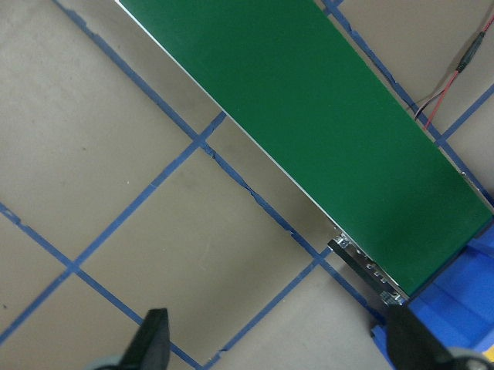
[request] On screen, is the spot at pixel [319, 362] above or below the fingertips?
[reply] below
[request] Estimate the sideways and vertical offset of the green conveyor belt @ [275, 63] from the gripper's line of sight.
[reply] right: 1.6 cm, then up: 16.4 cm
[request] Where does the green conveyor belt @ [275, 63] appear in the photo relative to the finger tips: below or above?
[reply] above
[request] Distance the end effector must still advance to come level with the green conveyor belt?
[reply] approximately 25.2 cm
